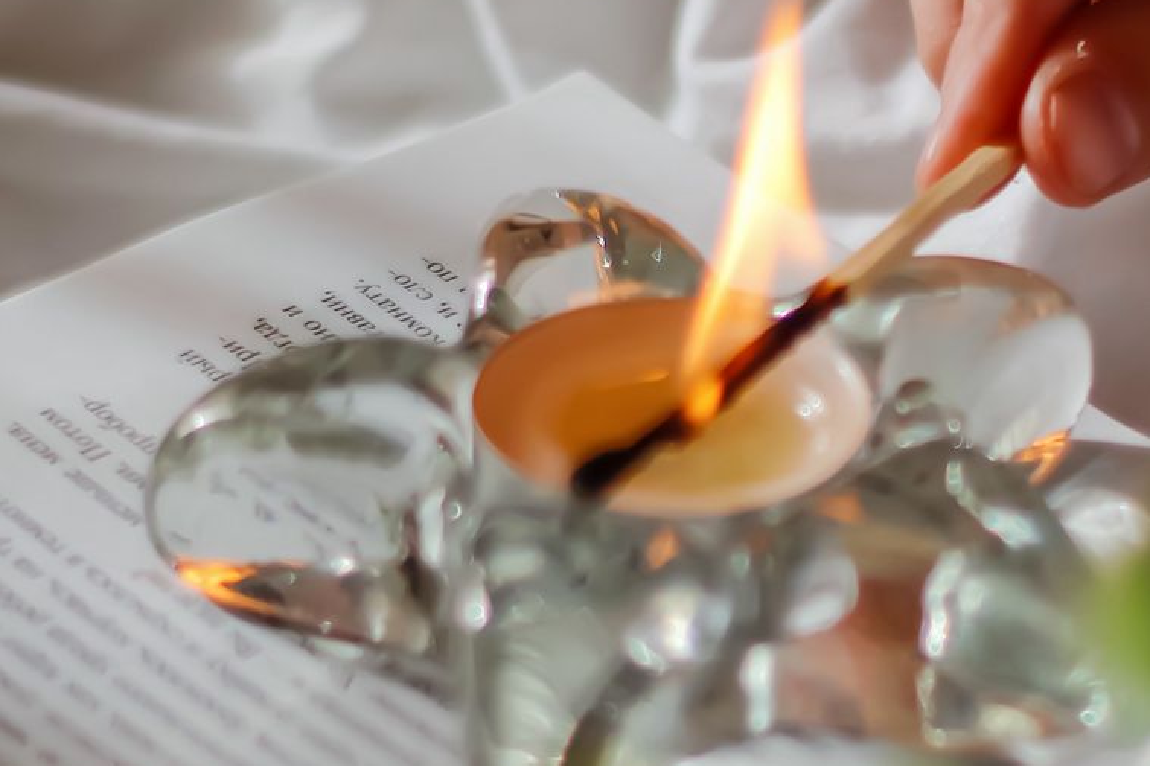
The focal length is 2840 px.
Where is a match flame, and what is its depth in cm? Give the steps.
Pixel: (759, 207)
Endpoints: (709, 411), (798, 2)
Span in pixels = √((798 − 709)² + (411 − 2)²) = 419 px
Real span ≈ 4.3 cm
Distance from the camera = focal length × real span ÷ span in pixels = 2840 × 4.3 ÷ 419 = 29.1 cm
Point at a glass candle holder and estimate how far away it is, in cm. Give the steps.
Pixel: (678, 565)
Endpoints: (156, 495), (1076, 550)
Span in pixels = √((1076 − 156)² + (550 − 495)²) = 922 px
Real span ≈ 8.7 cm
Distance from the camera = focal length × real span ÷ span in pixels = 2840 × 8.7 ÷ 922 = 26.8 cm
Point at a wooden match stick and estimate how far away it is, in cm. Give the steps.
Pixel: (803, 317)
Endpoints: (581, 497), (1016, 145)
Span in pixels = √((1016 − 581)² + (497 − 145)²) = 560 px
Real span ≈ 5.0 cm
Distance from the camera = focal length × real span ÷ span in pixels = 2840 × 5.0 ÷ 560 = 25.4 cm
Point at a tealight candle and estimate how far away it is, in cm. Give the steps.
Pixel: (640, 384)
Endpoints: (477, 387), (862, 434)
Span in pixels = √((862 − 477)² + (434 − 387)²) = 388 px
Real span ≈ 3.7 cm
Distance from the camera = focal length × real span ÷ span in pixels = 2840 × 3.7 ÷ 388 = 27.1 cm
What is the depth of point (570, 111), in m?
0.409
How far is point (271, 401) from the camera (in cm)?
29.0
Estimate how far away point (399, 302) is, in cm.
36.4
